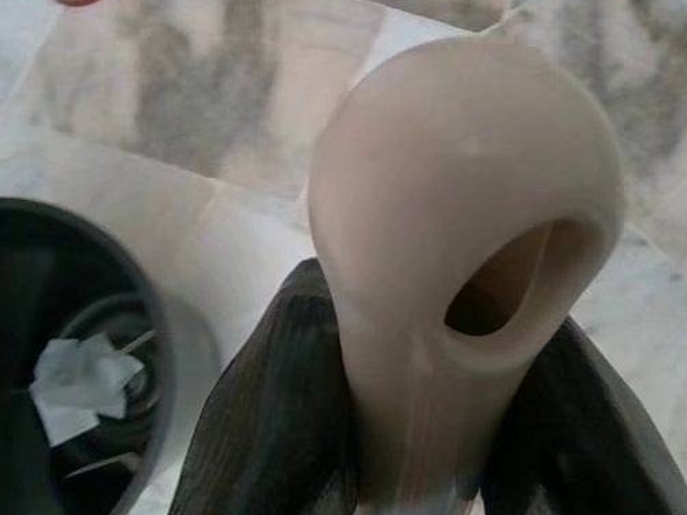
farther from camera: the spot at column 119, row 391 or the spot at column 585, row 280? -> the spot at column 119, row 391
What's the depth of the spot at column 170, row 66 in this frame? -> about 77.4 cm
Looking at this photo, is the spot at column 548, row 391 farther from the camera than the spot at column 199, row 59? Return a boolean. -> false
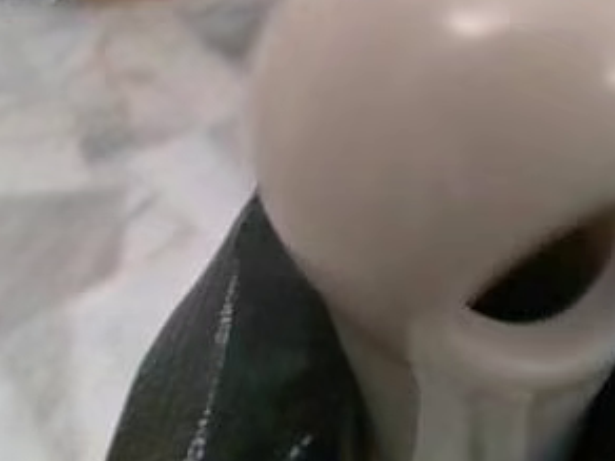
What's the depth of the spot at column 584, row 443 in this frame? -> about 7.8 cm
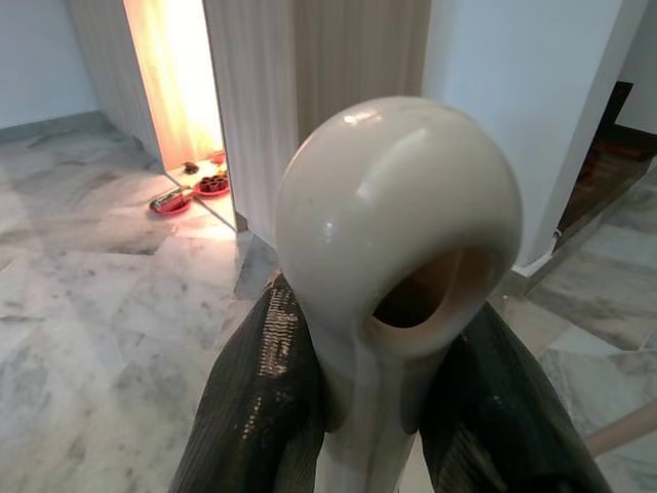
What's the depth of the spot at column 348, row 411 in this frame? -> about 7.0 cm
